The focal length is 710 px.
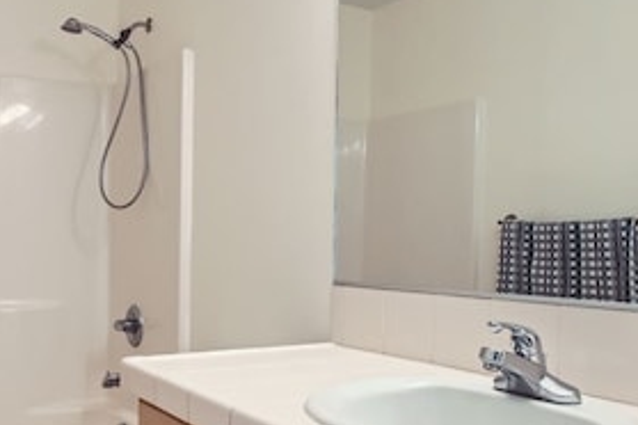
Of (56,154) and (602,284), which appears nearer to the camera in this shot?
(602,284)

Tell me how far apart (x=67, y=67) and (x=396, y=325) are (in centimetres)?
213

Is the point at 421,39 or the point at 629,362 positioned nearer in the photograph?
the point at 629,362

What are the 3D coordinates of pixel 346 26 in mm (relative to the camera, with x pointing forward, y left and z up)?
(1865, -60, 474)

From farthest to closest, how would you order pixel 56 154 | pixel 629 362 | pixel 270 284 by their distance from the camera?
pixel 56 154 → pixel 270 284 → pixel 629 362

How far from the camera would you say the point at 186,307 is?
96.9 inches

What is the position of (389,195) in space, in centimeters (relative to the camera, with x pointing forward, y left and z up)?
(177, -16, 4)

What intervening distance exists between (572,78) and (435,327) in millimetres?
575

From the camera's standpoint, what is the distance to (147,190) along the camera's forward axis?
9.27ft

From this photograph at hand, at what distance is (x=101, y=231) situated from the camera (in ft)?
10.4

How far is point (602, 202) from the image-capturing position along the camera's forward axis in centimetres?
135

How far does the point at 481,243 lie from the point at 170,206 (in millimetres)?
1386

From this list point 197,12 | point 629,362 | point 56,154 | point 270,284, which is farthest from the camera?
point 56,154

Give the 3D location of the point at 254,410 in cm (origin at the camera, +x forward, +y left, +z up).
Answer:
(113, 11, -32)

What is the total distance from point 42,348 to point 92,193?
0.73m

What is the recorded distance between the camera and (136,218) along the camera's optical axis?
2925 mm

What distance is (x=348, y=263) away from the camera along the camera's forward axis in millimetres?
1849

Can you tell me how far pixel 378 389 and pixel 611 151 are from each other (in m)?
0.59

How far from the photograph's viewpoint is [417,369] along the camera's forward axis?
5.07ft

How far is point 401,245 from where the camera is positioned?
1.73m

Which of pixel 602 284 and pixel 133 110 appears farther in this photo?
pixel 133 110

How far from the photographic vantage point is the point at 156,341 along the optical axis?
2675mm

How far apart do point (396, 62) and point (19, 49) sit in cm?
194
